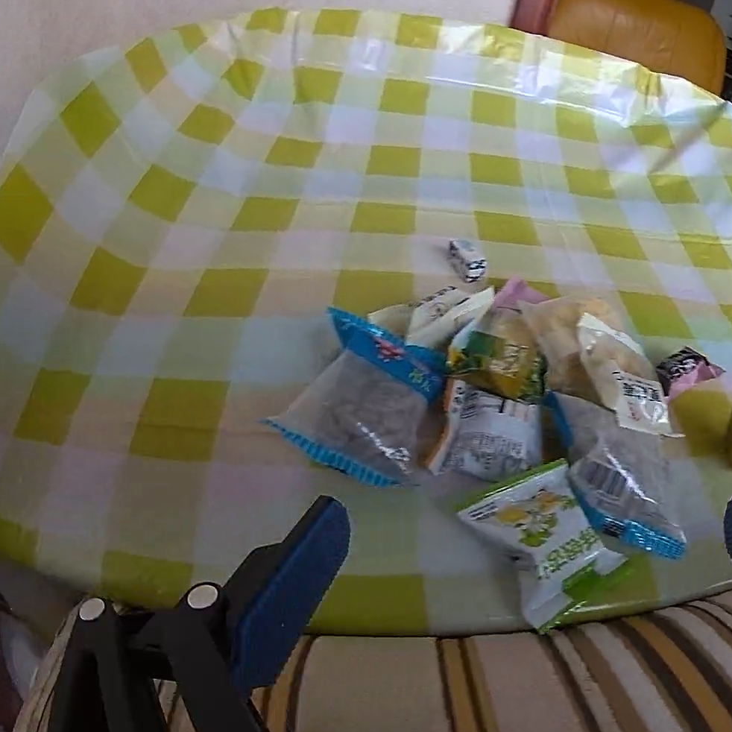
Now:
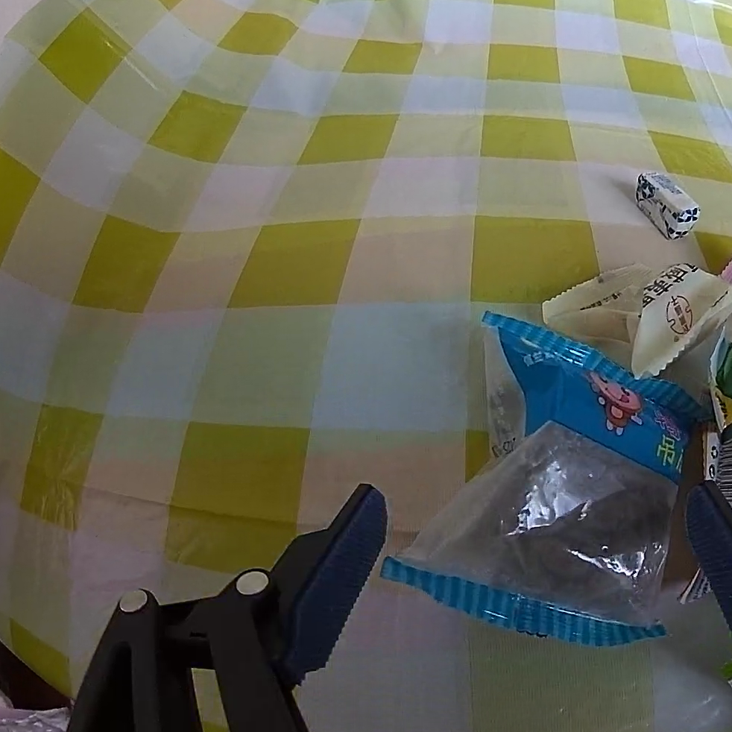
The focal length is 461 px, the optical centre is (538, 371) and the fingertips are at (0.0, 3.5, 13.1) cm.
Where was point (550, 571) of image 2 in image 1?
[346, 431]
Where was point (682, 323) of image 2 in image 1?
[438, 316]
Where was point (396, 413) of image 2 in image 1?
[280, 374]
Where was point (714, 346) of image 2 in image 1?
[463, 331]
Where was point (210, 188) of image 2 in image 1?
[170, 240]
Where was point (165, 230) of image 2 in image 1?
[137, 265]
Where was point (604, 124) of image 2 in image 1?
[443, 207]
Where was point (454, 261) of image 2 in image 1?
[323, 295]
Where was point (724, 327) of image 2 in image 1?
[474, 322]
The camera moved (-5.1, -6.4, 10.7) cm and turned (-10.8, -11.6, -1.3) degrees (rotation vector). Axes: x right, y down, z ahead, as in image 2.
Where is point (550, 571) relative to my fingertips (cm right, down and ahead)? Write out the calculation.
Match in image 1: (346, 431)
Lens distortion: small
With the camera's turn undone = (346, 431) rotated by (10.8, 11.6, 1.3) degrees = (449, 339)
Parallax in y = 339 − 571 = -232 px
Pixels from centre = 339 − 371 = -32 px
Depth = (focal length × move down − pixels from centre × move ahead) ÷ parallax = (461 × (-6.4) − (-32) × 10.7) ÷ (-232) = (-2950.4 − (-342.4)) ÷ (-232) = -2608 ÷ (-232) = 11.2 cm
Right of the camera ≈ 0.3 cm
Down from the camera ≈ 5.2 cm
From the fingertips = (right, down, depth) − fingertips = (0.3, 5.2, 11.2) − (0.0, 3.5, 13.1) = (0.3, 1.7, -1.9) cm
Between the fingers? maybe
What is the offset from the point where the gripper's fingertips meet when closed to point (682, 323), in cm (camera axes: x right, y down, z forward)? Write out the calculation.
Match in image 1: (438, 316)
Lens distortion: small
With the camera's turn undone = (438, 316) rotated by (10.8, 11.6, 1.3) degrees = (533, 226)
Parallax in x = 533 − 682 = -149 px
Pixels from centre = 533 − 538 = -5 px
Depth = (focal length × move right − pixels from centre × move ahead) ÷ parallax = (461 × (-5.1) − (-5) × 10.7) ÷ (-149) = (-2351.1 − (-53.5)) ÷ (-149) = -2297.6 ÷ (-149) = 15.4 cm
Right of the camera ≈ 5.0 cm
Down from the camera ≈ -1.6 cm
From the fingertips = (right, down, depth) − fingertips = (5.0, -1.6, 15.4) − (0.0, 3.5, 13.1) = (5.0, -5.1, 2.3) cm
Between the fingers? no
